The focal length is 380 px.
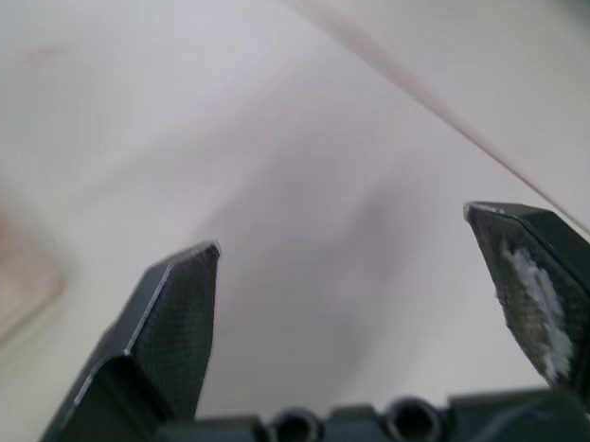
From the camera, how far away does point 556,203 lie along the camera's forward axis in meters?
0.200

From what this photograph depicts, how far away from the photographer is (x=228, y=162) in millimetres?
162

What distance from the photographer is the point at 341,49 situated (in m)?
0.204

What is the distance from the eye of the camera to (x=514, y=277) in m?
0.078

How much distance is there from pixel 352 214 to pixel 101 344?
11.9 cm

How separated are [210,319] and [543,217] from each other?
7.7cm

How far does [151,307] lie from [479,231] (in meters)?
0.078

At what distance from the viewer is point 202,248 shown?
97 mm

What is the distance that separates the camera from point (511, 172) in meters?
0.200

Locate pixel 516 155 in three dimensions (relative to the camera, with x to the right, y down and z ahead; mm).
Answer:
(122, -36, 206)

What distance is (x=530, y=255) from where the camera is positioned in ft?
0.236

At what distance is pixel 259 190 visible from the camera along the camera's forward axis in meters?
0.160

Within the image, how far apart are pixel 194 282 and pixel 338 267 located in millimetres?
77

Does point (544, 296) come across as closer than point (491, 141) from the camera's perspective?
Yes

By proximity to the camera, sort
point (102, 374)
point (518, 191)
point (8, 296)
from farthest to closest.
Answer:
point (518, 191), point (8, 296), point (102, 374)

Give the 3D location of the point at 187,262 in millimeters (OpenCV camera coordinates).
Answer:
(-25, 9, 85)

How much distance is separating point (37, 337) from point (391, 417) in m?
0.125

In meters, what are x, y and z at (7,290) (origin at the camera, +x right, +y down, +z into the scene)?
(-0.102, 0.024, 0.129)

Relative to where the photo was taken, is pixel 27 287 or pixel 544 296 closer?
pixel 544 296

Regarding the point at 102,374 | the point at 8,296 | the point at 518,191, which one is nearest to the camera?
the point at 102,374

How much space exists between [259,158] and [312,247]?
47 millimetres

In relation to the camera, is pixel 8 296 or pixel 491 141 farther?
pixel 491 141

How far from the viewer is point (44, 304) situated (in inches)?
5.13
